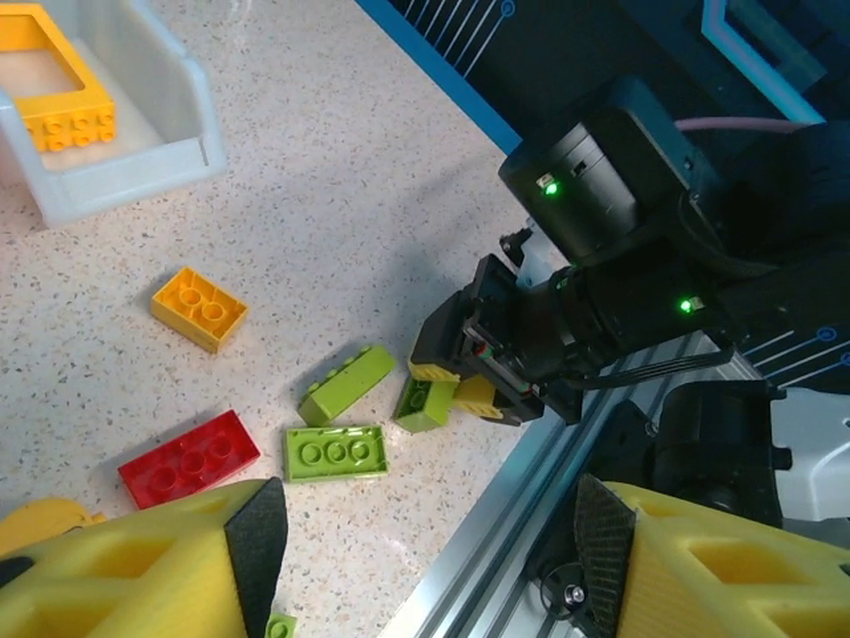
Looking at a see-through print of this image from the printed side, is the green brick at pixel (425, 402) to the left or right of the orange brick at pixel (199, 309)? right
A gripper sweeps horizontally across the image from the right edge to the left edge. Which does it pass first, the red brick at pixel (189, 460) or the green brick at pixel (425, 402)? the green brick
